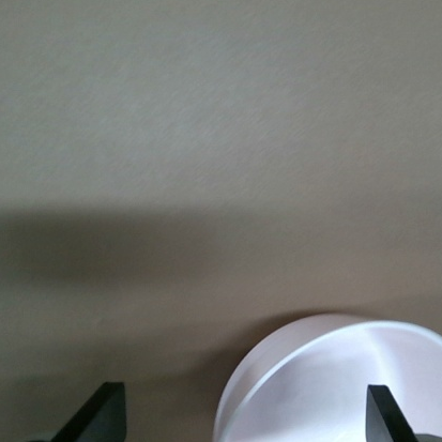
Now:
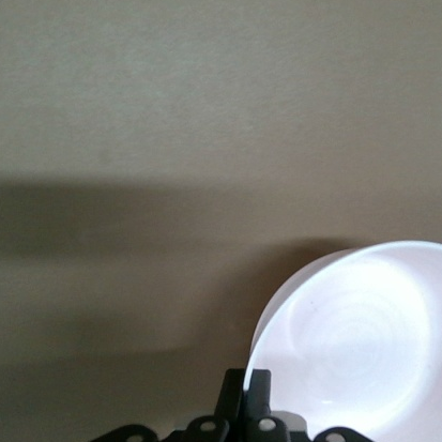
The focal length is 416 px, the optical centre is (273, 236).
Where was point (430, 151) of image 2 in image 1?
[432, 195]
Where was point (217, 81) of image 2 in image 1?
[215, 152]
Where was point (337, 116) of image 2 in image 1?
[336, 172]
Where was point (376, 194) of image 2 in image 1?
[380, 243]
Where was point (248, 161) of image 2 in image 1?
[251, 224]
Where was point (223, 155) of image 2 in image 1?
[226, 222]
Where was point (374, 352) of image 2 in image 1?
hidden
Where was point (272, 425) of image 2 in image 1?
on the gripper
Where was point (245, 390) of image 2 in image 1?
on the gripper
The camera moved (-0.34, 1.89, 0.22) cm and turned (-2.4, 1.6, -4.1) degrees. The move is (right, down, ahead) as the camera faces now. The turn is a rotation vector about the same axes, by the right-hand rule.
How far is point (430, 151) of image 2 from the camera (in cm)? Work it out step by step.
Match in image 1: (432, 195)
Lens distortion: small
Corrected for the turn = (432, 195) rotated by (2.4, -1.6, 4.1) degrees = (423, 189)
Shift in y = 189 - 151 = 38 px
Pixels from centre = 189 - 236 = -47 px
Depth = (focal length * move down - pixels from centre * move ahead) / shift = (416 * 1.89 - (-47) * 0.22) / 38 = (786.24 - (-10.34)) / 38 = 796.58 / 38 = 21.0 cm
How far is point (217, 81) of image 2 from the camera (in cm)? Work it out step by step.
Match in image 1: (215, 152)
Lens distortion: small
Corrected for the turn = (215, 152) rotated by (2.4, -1.6, 4.1) degrees = (209, 129)
Shift in y = 129 - 81 = 48 px
Pixels from centre = 129 - 236 = -107 px
Depth = (focal length * move down - pixels from centre * move ahead) / shift = (416 * 1.89 - (-107) * 0.22) / 48 = (786.24 - (-23.54)) / 48 = 809.78 / 48 = 16.9 cm
